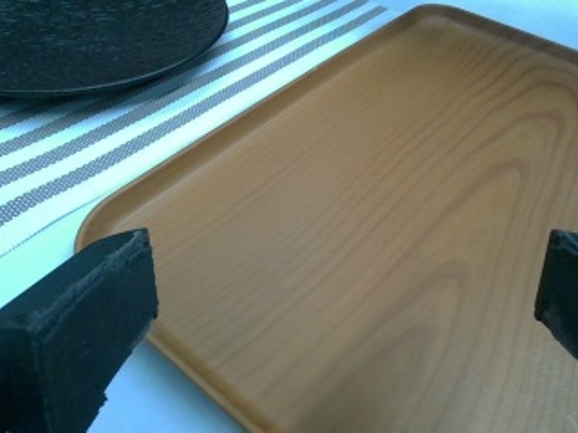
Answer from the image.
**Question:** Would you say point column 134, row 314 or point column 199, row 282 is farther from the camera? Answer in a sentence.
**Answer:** As for point column 134, row 314 and point column 199, row 282, the farther away is point column 199, row 282.

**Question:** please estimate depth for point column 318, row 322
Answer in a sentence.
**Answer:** The photo places point column 318, row 322 at a depth of 15.6 cm.

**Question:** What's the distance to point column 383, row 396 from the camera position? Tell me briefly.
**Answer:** Point column 383, row 396 is at a depth of 13.9 cm.

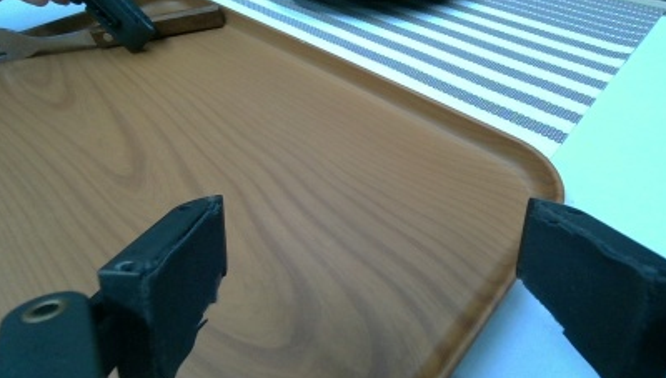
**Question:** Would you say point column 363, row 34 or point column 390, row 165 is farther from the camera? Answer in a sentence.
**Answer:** As for point column 363, row 34 and point column 390, row 165, the farther away is point column 363, row 34.

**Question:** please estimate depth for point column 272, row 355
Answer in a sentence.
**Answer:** The photo places point column 272, row 355 at a depth of 12.8 cm.

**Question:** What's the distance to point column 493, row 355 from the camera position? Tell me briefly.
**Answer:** Point column 493, row 355 is at a depth of 12.6 cm.

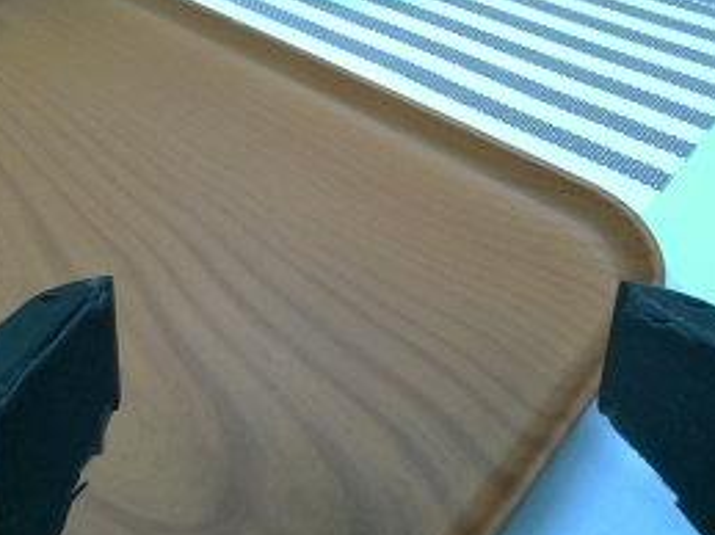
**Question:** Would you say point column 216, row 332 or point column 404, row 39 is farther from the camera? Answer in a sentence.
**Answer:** As for point column 216, row 332 and point column 404, row 39, the farther away is point column 404, row 39.

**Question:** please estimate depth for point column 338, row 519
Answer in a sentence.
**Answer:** The photo places point column 338, row 519 at a depth of 13.0 cm.

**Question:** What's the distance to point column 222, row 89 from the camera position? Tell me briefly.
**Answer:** Point column 222, row 89 is at a depth of 23.5 cm.

